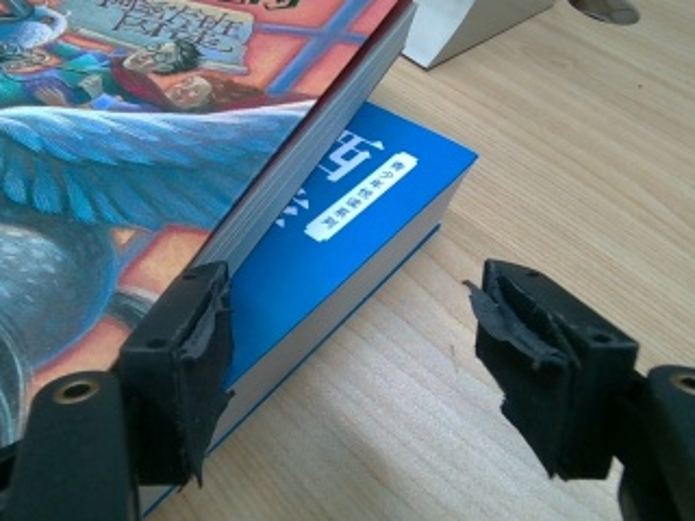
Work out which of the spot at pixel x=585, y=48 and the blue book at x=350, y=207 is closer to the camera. The blue book at x=350, y=207.
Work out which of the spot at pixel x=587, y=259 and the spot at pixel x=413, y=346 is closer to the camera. The spot at pixel x=413, y=346.
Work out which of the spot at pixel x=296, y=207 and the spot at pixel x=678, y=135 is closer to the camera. The spot at pixel x=296, y=207.
